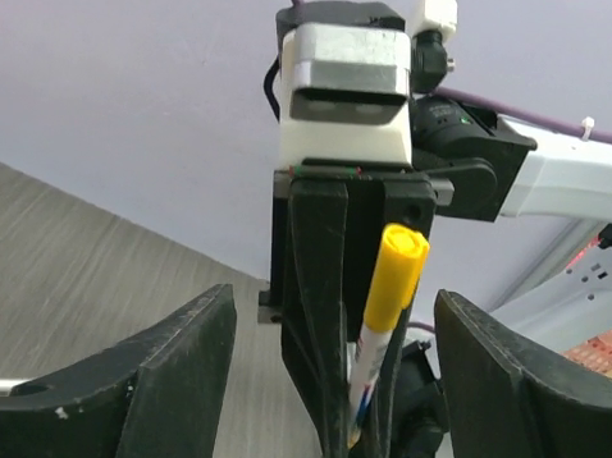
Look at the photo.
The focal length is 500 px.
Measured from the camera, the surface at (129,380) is 7.9 cm away.
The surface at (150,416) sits 7.5 cm from the camera.
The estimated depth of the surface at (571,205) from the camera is 33.3 cm.
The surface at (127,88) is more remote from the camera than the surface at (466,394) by 54.5 cm.
